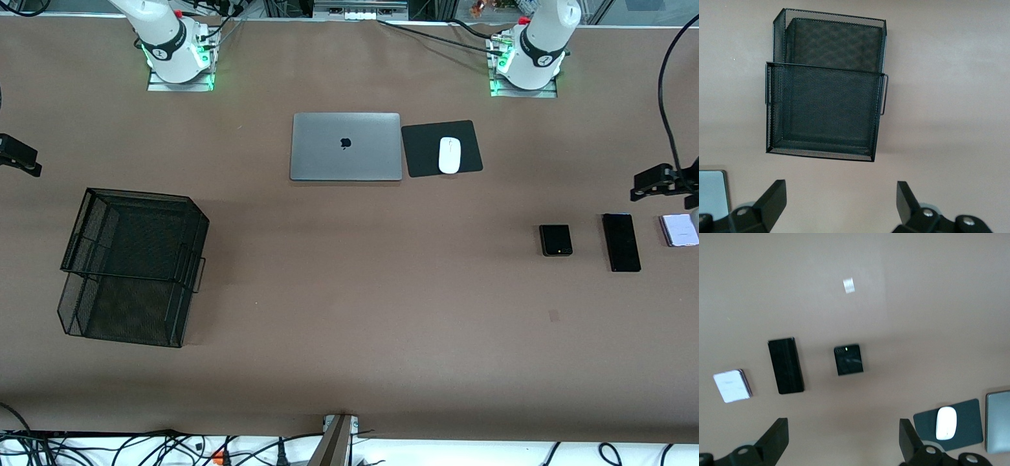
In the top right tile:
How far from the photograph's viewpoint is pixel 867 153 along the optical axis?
461 millimetres

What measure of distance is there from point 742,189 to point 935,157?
0.623 m

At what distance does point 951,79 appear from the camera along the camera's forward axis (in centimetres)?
54.7

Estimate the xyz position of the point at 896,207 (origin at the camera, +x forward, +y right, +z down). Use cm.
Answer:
(61.8, 13.3, 30.0)

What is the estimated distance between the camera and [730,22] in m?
0.509

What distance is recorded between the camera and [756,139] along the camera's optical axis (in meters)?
0.570

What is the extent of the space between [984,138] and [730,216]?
0.672 metres

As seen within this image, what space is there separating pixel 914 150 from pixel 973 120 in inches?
7.92

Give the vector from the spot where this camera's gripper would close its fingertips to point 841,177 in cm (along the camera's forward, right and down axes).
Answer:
(43.2, -3.6, 13.0)

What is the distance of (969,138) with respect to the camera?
1.902ft

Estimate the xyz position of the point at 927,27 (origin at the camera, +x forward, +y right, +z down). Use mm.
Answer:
(521, 201, -251)

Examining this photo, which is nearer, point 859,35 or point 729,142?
point 859,35

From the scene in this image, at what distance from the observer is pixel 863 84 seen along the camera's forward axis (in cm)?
43.5

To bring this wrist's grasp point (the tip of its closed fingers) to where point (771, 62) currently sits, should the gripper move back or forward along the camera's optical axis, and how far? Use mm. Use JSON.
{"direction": "forward", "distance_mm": 221}

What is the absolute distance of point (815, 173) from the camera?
592 mm

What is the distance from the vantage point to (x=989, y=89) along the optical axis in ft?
1.818

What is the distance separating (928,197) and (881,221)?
0.174 metres

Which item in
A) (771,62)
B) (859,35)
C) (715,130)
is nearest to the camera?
(771,62)

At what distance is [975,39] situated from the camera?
1.733 feet

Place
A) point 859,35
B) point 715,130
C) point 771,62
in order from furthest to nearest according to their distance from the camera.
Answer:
point 715,130
point 859,35
point 771,62

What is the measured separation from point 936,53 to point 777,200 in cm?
54.9

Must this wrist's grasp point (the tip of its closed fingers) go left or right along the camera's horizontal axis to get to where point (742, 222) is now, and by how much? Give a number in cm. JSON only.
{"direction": "left", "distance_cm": 4.9}

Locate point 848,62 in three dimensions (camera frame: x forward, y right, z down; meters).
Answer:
(0.532, -0.022, -0.156)

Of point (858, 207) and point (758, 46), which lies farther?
point (858, 207)

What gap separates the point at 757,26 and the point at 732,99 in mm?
219

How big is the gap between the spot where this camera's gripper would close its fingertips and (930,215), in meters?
0.081
